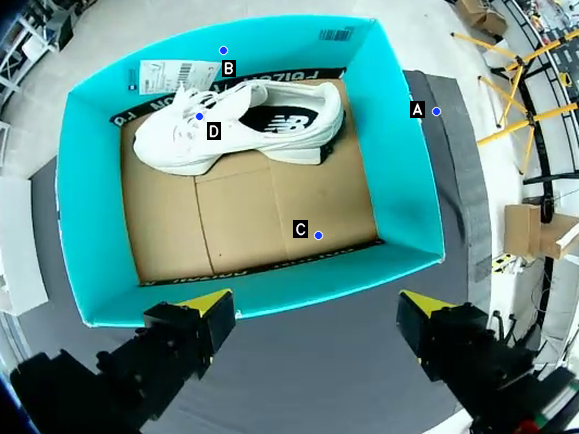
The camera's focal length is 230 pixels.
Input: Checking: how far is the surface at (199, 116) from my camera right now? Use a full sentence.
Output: As far as I can tell, the surface at (199, 116) is 22.1 cm from the camera.
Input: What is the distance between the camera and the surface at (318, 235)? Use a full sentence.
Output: The photo places the surface at (318, 235) at a depth of 32.5 cm.
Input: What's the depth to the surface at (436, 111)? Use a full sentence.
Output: Relative to the camera, the surface at (436, 111) sits at a depth of 34.4 cm.
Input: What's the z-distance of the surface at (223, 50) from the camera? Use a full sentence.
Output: The depth at the surface at (223, 50) is 21.0 cm.
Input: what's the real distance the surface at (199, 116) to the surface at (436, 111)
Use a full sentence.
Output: Between the surface at (199, 116) and the surface at (436, 111), the distance is 41.7 cm.
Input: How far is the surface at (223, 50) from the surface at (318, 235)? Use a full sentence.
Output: Measured point to point, the surface at (223, 50) and the surface at (318, 235) are 27.9 cm apart.
